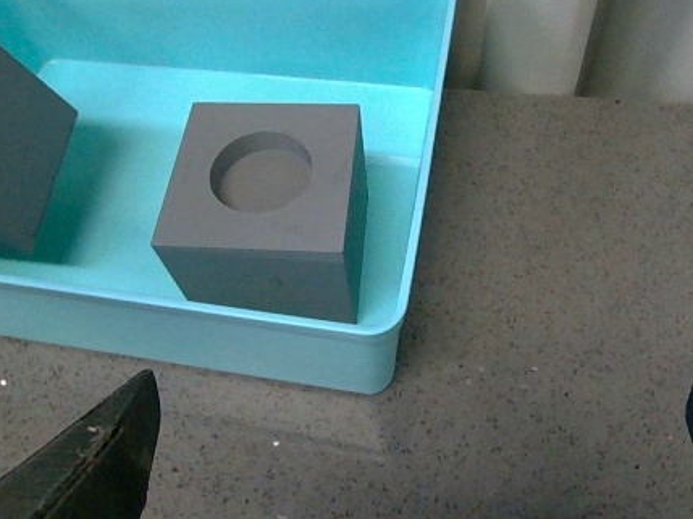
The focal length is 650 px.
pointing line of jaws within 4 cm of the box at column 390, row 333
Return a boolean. False
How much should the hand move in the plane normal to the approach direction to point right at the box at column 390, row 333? It's 0.2 in right and 3.3 in down.
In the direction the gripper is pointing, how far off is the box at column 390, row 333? 4.8 in in the pointing direction.
